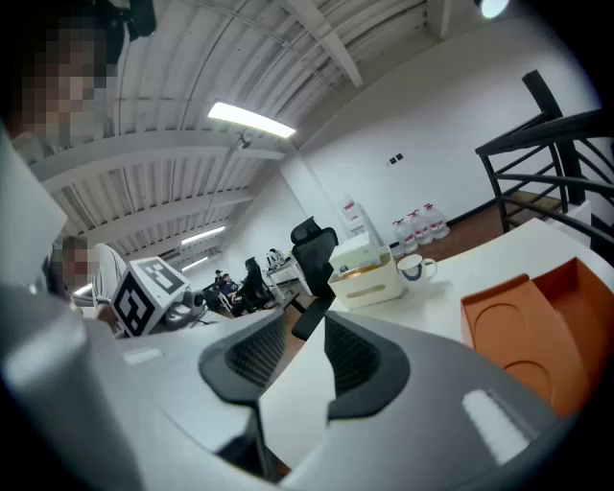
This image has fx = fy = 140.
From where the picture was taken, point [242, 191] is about 3.39 meters away.
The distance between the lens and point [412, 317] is 0.29 meters.
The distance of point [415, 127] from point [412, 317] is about 2.77 meters.
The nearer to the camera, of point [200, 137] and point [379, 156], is point [200, 137].
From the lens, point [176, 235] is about 3.15 meters away.
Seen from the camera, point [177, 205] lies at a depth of 2.19 meters.
